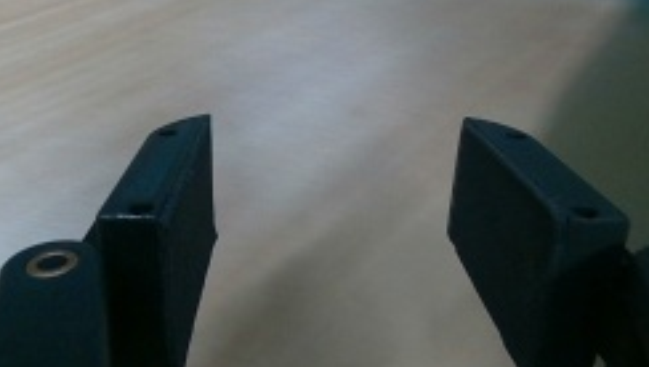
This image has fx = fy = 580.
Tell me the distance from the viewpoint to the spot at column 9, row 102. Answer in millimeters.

146mm

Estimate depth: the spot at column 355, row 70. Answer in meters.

0.173m

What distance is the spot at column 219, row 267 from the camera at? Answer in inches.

5.6in

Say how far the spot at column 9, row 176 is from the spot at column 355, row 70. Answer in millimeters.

100mm

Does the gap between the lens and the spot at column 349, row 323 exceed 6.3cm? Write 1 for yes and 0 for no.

1

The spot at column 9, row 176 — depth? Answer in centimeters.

13.9cm

